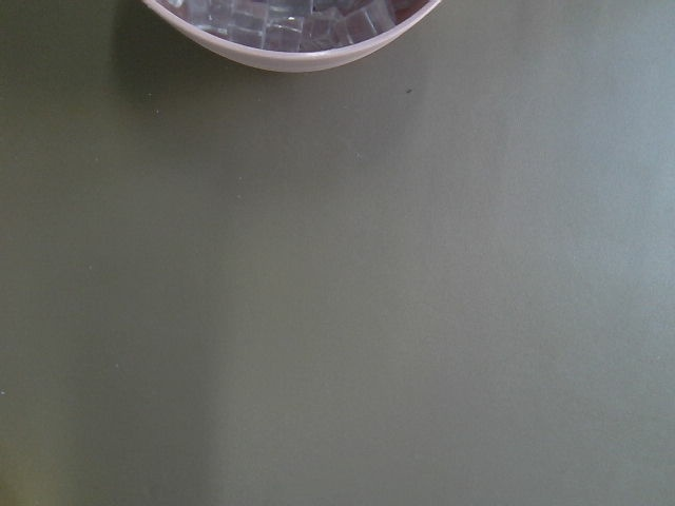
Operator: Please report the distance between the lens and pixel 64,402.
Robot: 12.0 inches
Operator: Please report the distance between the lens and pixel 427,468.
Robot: 13.0 inches
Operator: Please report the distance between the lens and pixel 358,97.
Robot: 12.7 inches
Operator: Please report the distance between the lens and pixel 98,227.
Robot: 12.1 inches
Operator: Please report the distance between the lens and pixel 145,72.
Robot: 12.2 inches
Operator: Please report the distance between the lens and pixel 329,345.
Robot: 12.7 inches
